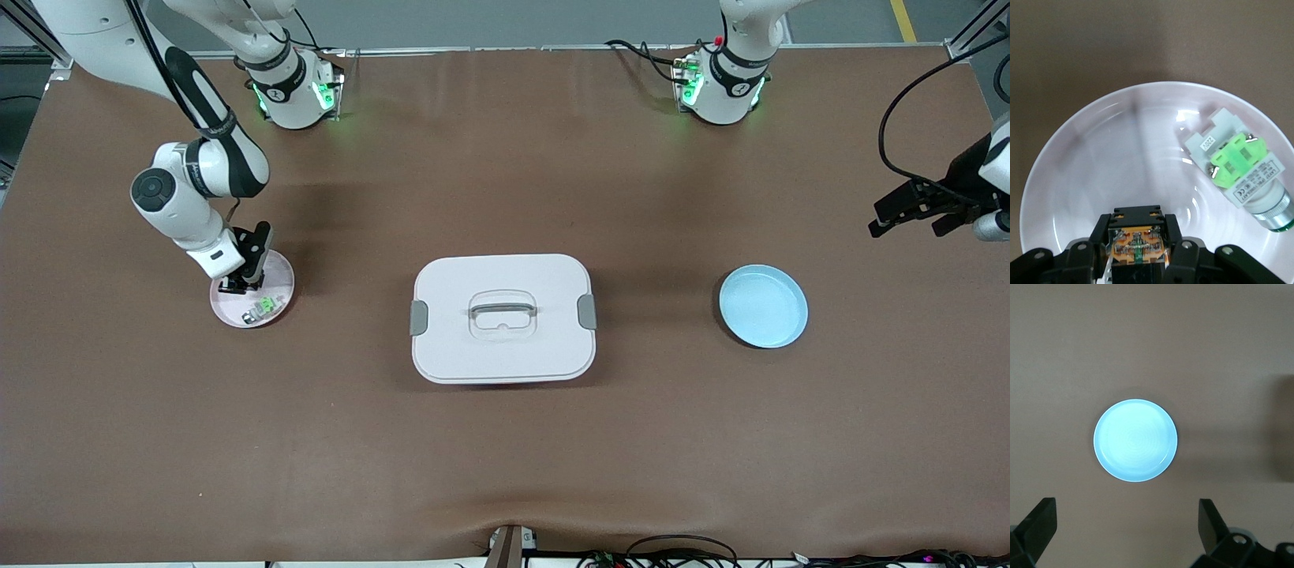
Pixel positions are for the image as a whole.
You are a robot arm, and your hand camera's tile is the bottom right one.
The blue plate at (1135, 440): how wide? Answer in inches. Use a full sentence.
The real-world width of the blue plate at (1135, 440) is close to 7.4 inches.
